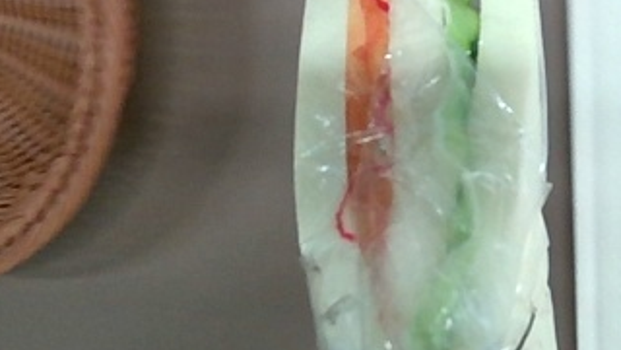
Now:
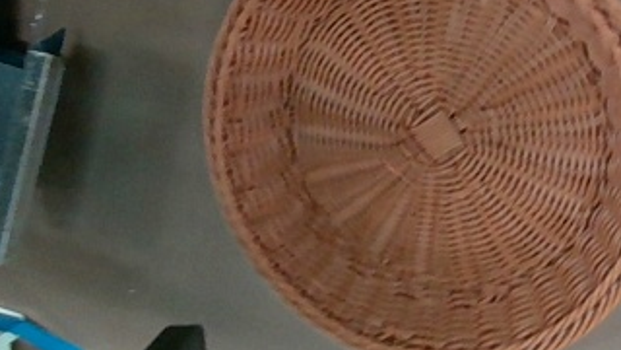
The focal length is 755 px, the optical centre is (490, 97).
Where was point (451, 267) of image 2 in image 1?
out of view
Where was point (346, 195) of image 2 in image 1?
out of view
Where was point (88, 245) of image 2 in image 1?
out of view
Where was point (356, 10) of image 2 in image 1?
out of view
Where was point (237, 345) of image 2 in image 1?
out of view
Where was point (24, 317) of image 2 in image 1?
out of view
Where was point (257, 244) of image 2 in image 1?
out of view
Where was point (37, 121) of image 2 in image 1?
out of view
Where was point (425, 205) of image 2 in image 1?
out of view
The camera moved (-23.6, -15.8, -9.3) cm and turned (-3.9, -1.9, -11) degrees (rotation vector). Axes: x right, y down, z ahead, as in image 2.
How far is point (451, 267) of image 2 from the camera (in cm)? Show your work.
Match in image 1: out of view, so can't triangulate
Depth ~ 50.7 cm
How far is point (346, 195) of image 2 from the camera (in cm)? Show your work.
Match in image 1: out of view, so can't triangulate
Depth ~ 51.6 cm
